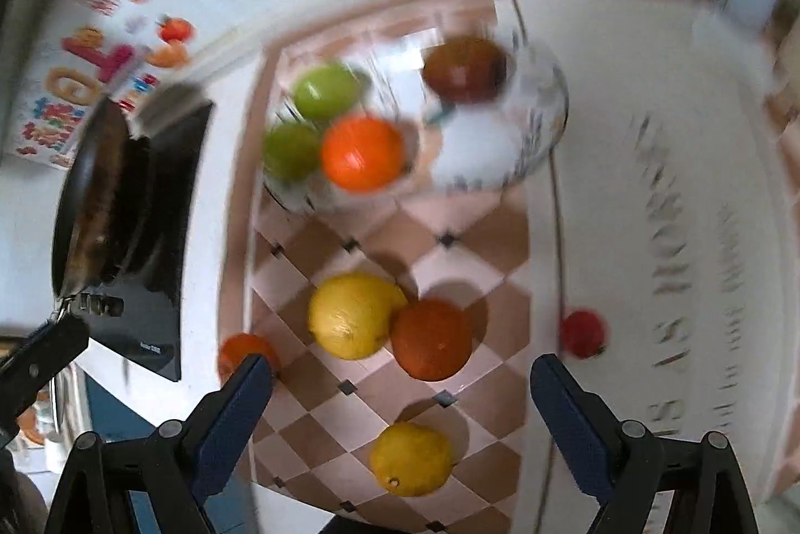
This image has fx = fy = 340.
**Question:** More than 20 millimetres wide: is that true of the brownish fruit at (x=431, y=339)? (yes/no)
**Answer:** yes

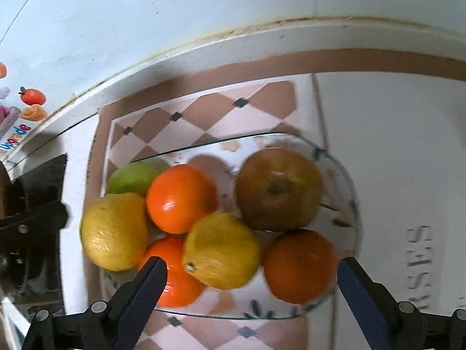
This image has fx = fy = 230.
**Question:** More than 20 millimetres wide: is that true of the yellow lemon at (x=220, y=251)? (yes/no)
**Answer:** yes

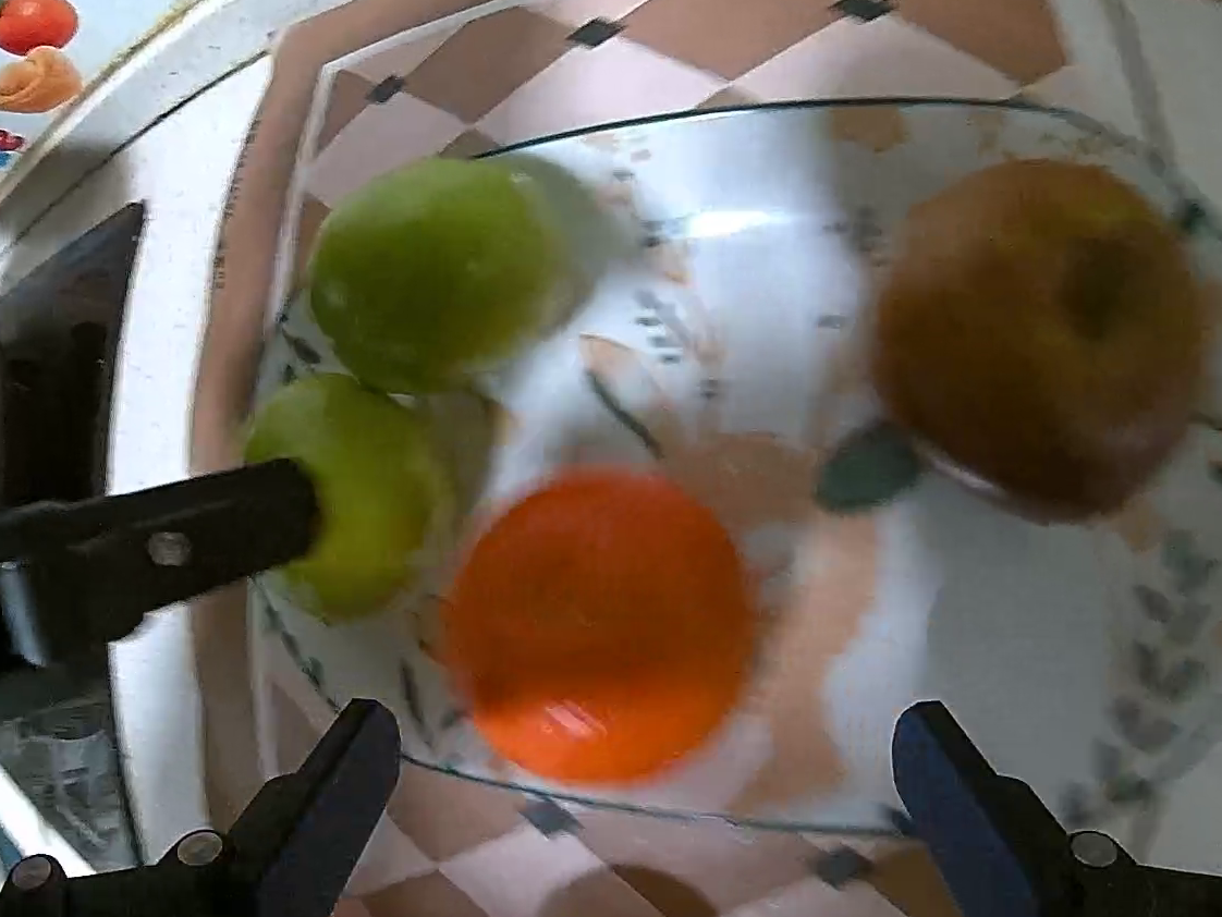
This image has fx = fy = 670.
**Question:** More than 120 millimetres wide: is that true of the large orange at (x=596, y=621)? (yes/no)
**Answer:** no

